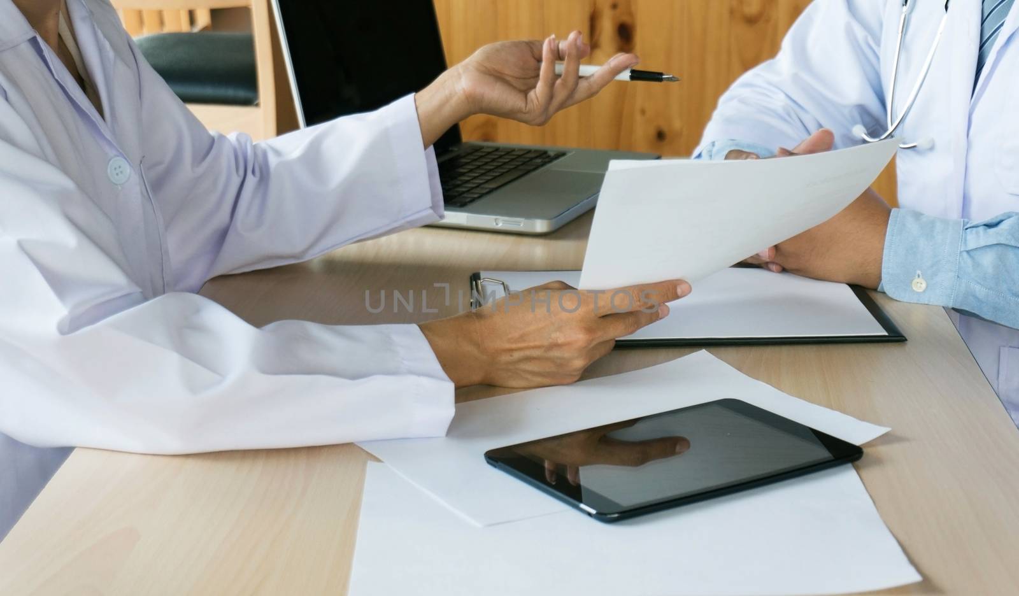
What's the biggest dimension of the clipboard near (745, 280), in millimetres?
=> I make the clipboard near (745, 280) about 324 mm.
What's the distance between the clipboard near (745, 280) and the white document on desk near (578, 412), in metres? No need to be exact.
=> It comes to 0.27 m.
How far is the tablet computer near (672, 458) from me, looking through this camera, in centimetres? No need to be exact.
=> Close to 84 cm.
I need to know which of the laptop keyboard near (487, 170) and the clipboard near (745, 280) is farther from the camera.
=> The more distant is the laptop keyboard.
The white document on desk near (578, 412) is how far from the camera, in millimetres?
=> Approximately 915 mm.
